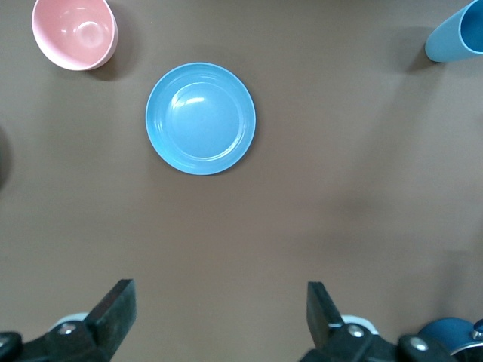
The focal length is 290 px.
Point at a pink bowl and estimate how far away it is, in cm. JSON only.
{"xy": [75, 32], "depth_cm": 51.6}
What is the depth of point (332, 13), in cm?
51.0
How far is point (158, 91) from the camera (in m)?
0.53
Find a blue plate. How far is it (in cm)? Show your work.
Location: (201, 119)
Opposite edges: (200, 62), (200, 175)
Apparent size = 175 - 62 = 113 px
Actual size: about 20.0 cm
Distance from the camera = focal length * actual size / apparent size = 290 * 20.0 / 113 = 51.3 cm
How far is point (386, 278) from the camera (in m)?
0.59
